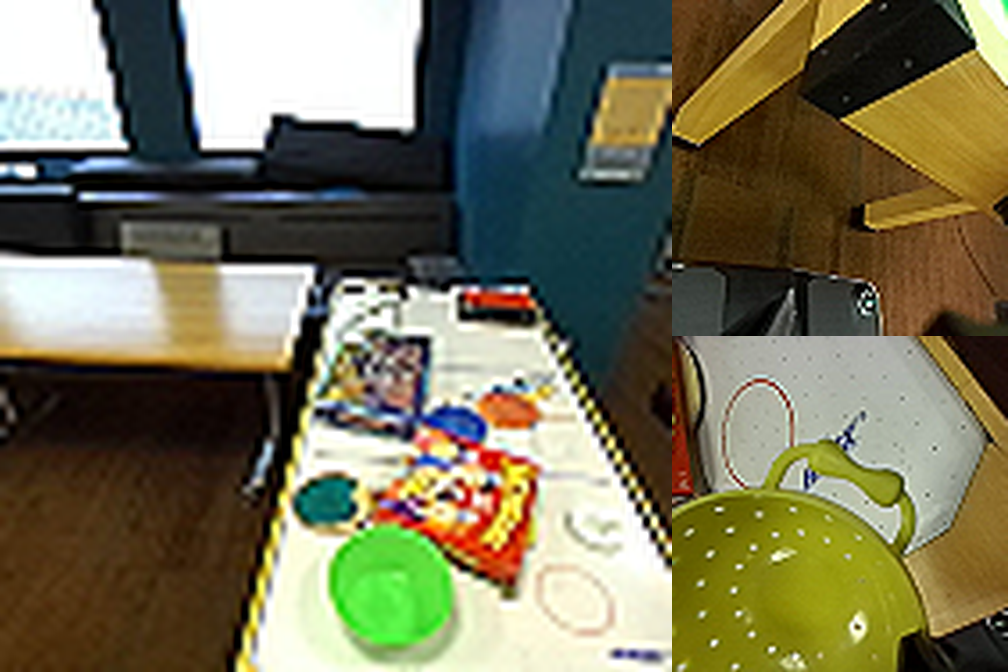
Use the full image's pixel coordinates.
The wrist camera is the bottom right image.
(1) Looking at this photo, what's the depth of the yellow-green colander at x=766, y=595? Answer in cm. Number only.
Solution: 17.3
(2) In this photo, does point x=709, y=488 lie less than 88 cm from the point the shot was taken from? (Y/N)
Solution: Y
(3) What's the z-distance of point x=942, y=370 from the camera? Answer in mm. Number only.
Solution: 222
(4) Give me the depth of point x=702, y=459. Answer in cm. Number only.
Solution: 45.8
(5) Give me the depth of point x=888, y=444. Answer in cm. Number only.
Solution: 26.7
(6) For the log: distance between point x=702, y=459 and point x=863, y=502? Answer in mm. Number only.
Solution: 271
